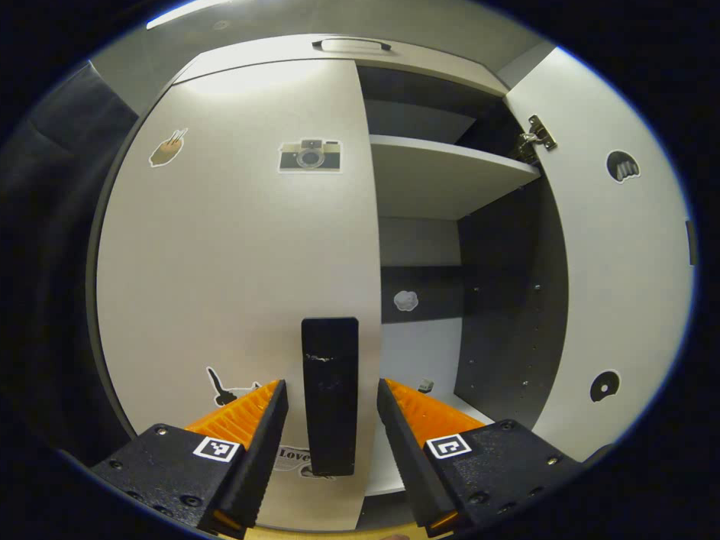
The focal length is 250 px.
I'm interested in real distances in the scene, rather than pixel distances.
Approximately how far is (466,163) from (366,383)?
0.268m

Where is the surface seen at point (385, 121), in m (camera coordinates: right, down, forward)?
(0.054, -0.293, 0.351)

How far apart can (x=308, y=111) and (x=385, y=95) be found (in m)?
0.197

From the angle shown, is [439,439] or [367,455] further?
[367,455]

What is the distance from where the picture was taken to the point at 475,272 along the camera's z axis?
43.1 cm

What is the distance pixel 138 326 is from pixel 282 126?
217 mm

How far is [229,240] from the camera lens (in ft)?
0.474

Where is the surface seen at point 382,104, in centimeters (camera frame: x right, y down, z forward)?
(4.6, -29.3, 29.9)

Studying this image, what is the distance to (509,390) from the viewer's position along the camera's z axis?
0.292 m

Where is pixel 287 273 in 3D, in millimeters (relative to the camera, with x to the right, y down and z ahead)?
(-45, 2, 148)

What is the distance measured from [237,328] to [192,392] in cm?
7.5

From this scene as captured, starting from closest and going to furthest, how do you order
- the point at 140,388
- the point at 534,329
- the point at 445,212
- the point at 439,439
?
1. the point at 439,439
2. the point at 140,388
3. the point at 534,329
4. the point at 445,212

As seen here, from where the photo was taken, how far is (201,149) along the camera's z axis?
148mm

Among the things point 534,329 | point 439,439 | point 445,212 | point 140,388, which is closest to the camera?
point 439,439

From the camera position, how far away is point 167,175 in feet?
0.462

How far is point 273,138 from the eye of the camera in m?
0.158

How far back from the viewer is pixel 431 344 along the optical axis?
475 millimetres

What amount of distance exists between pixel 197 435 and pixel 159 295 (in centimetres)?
12.4

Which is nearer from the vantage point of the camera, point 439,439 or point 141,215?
point 439,439

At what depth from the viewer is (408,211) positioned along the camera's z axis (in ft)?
1.396

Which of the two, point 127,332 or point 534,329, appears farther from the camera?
point 534,329

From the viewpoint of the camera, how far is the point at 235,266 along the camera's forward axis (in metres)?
0.143

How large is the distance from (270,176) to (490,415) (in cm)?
51.2
